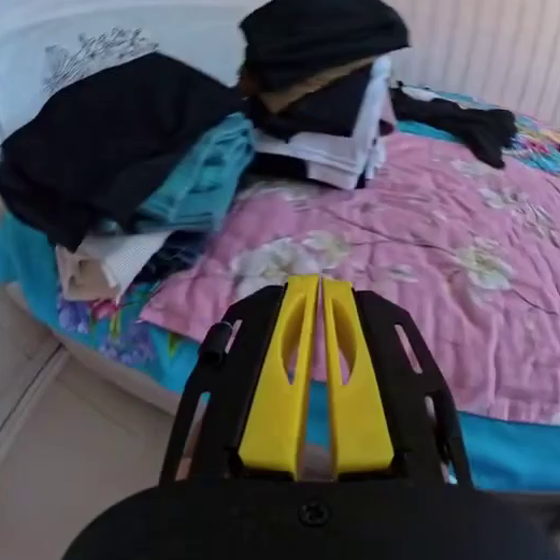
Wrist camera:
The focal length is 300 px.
1. Is point (363, 112) nearer the camera than point (142, 314), or is it the reverse?
Point (142, 314).
2. How far off is point (401, 62) from whoever took this picture, in centimetres? Roughly is fine. Spell it out.
One hundred fifty-two centimetres.
3. depth check: point (453, 132) vs point (525, 247), which is farther
Point (453, 132).
4. At what distance from the camera does point (199, 148) appear, in centimetres? Roughly is fine. Spell it out.
Thirty-four centimetres.
5. what depth is point (343, 444) at
(Unit: centimetres) Roughly is fine. Spell it out.
Six centimetres.
6. Taking depth into account, what's the distance between point (343, 444) and point (401, 62), in centimetres? Roughly is fine. Spell it out.
Two hundred fifteen centimetres.
